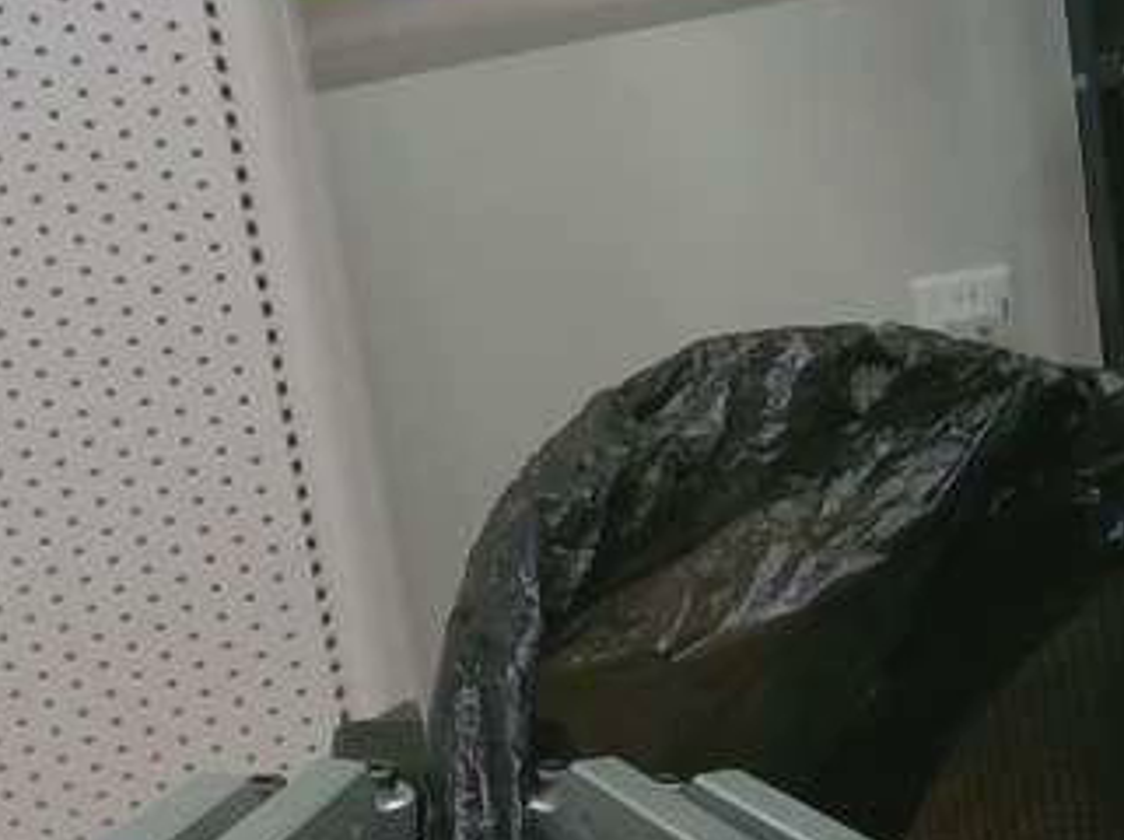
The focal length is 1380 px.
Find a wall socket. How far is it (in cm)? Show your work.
Pixel: (968, 302)
Opposite edges: (915, 304), (1010, 304)
Apparent size = 1010 - 915 = 95 px
Real size ≈ 8.1 cm
Depth = focal length · real size / apparent size = 1380 · 8.1 / 95 = 117.7 cm
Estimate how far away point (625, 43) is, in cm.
119.8
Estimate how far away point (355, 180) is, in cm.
122.6
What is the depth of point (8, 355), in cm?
72.3
